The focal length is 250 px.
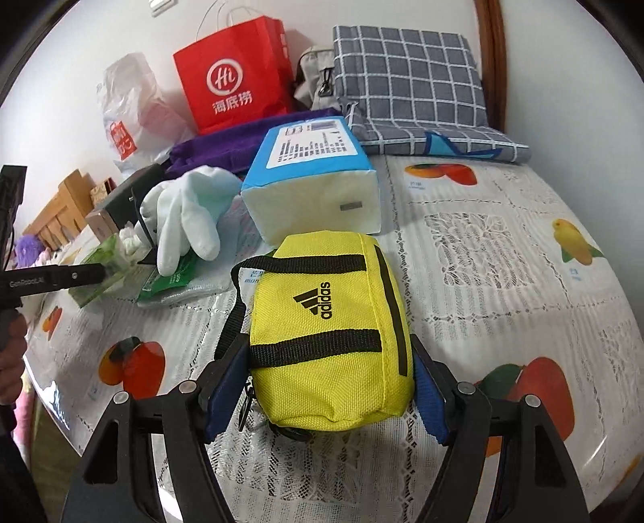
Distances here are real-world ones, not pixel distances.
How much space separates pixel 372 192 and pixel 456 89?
0.367 m

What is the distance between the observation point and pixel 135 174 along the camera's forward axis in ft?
0.866

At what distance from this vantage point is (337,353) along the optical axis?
0.096 m

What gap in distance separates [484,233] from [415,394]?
0.140 meters

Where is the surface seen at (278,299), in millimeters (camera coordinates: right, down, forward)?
(-24, 12, 118)

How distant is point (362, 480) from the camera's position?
79 mm

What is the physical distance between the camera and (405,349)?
0.318 feet

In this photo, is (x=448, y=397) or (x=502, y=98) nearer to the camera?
(x=448, y=397)

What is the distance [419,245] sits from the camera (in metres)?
0.166

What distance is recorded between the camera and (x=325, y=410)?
0.085 metres

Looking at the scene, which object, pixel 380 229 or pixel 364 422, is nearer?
pixel 364 422

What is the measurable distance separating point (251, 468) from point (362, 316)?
0.091 metres

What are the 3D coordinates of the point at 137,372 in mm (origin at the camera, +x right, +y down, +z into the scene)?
(-132, 68, 124)

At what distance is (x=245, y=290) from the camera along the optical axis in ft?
0.520

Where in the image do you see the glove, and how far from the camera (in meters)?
(185, 217), 0.153 meters

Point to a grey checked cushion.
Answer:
(414, 88)

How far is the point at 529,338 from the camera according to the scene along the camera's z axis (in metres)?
0.104

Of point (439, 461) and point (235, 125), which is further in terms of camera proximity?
point (235, 125)

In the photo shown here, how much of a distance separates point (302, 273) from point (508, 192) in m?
0.237
